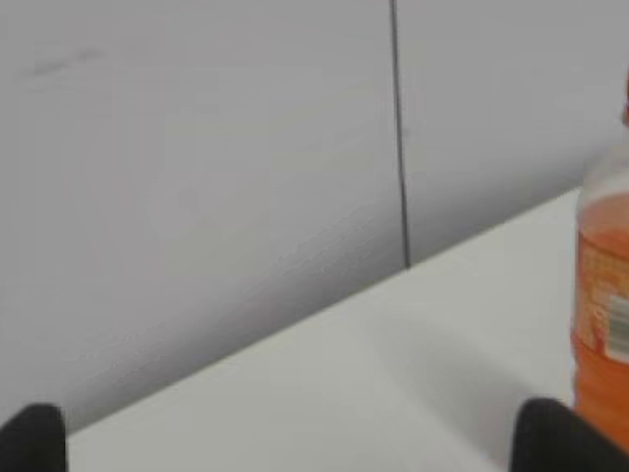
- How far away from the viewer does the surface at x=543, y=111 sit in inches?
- 28.9 inches
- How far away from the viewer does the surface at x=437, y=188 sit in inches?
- 28.2 inches
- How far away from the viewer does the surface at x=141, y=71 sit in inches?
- 20.1 inches
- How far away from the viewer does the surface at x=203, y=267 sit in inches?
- 23.5 inches
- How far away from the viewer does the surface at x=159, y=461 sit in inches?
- 19.5 inches
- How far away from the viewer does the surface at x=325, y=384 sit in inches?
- 21.6 inches
